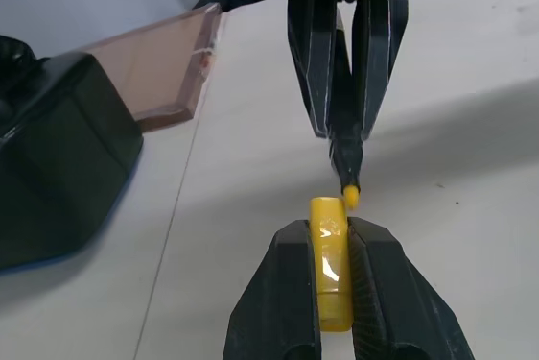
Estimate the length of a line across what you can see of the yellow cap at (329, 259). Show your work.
Actual size: about 3.2 cm
Edge pixels: (326, 197), (334, 331)
Apparent size = sqrt((334 - 326)^2 + (331 - 197)^2) = 134 px
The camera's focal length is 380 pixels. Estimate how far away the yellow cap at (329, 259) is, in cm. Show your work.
Distance from the camera = focal length * actual size / apparent size = 380 * 3.2 / 134 = 9.1 cm
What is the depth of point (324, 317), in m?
0.082
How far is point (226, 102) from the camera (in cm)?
43.0
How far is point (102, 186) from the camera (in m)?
0.328
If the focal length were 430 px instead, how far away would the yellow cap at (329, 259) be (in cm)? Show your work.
Distance from the camera = focal length * actual size / apparent size = 430 * 3.2 / 134 = 10.3 cm
